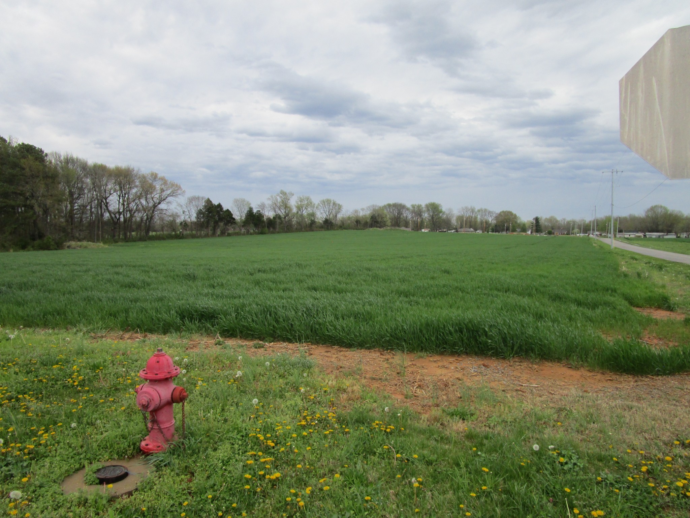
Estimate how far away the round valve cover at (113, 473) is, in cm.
276.7
